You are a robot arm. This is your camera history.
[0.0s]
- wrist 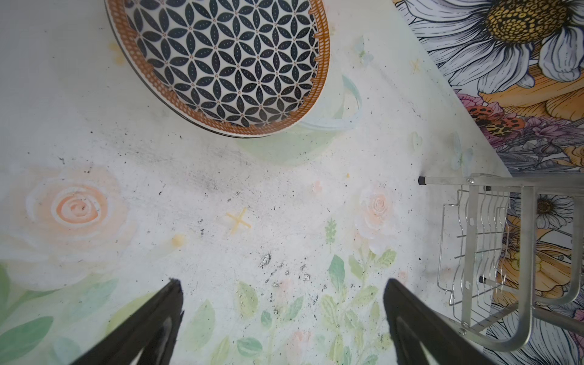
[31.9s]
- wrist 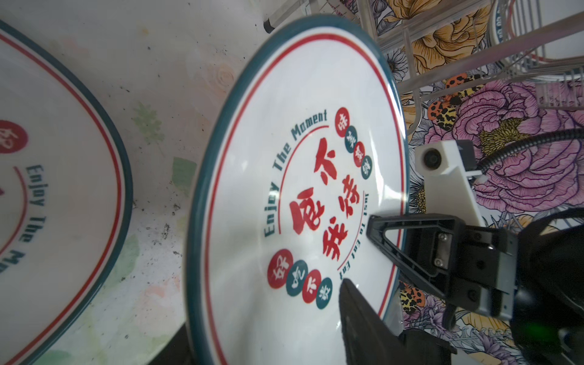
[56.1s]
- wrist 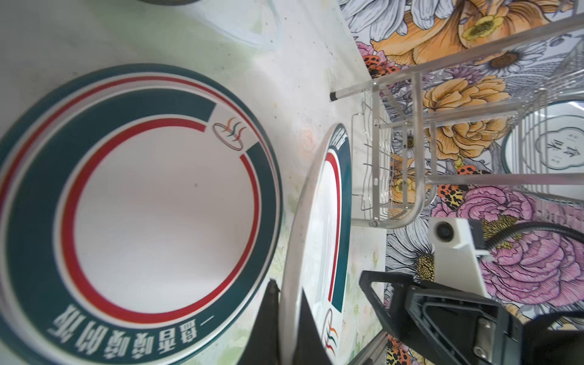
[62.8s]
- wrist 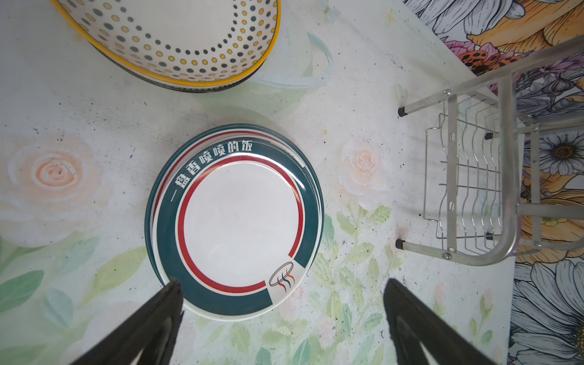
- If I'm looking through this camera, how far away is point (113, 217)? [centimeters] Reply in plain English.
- Depth: 20.7 centimetres.
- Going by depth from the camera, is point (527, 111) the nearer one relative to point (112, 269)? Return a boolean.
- False
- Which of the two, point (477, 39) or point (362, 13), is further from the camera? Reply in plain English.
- Point (477, 39) is more distant.
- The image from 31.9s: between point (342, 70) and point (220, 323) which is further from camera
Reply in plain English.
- Looks like point (342, 70).
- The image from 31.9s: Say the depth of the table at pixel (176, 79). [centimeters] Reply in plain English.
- Somewhere near 21.0 centimetres.
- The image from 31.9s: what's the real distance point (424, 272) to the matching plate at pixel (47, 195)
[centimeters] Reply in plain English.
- Around 28.1 centimetres, point to point.
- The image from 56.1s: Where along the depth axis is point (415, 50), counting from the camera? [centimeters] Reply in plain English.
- Roughly 53.8 centimetres from the viewpoint.
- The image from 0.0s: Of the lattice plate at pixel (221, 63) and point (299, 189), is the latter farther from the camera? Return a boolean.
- True
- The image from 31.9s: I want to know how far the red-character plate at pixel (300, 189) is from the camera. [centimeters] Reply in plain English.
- Looks like 11.4 centimetres.
